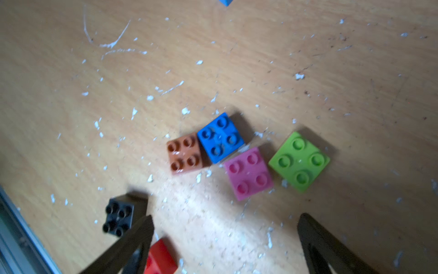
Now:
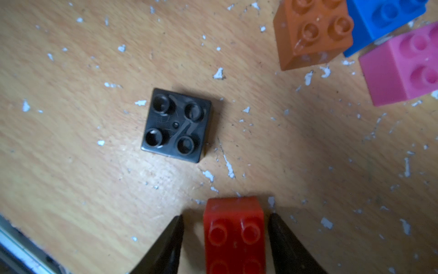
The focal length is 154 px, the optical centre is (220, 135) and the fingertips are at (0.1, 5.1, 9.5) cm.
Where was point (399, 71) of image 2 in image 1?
[231, 182]
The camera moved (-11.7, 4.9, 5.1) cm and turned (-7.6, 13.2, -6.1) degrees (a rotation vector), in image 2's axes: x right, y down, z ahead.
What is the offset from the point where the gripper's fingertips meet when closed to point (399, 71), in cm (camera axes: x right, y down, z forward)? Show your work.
Same point in image 1: (231, 182)
Lens distortion: small
With the camera's turn undone = (231, 182) rotated by (7.6, -13.2, 6.1) degrees = (192, 160)
Shift in x = 192 - 399 = -207 px
Pixels from centre = 192 - 220 = -28 px
Depth = (focal length * move right - pixels from centre * move ahead) / shift = (154 * (-11.7) - (-28) * 5.1) / (-207) = (-1801.8 - (-142.8)) / (-207) = -1659 / (-207) = 8.0 cm
Right of the camera ≈ 9.4 cm
Down from the camera ≈ -3.2 cm
From the fingertips = (right, down, depth) - fingertips = (9.4, -3.2, 8.0) - (0.1, 5.1, 9.5) = (9.3, -8.3, -1.5) cm
If I closed now, would that point be between the fingertips? no
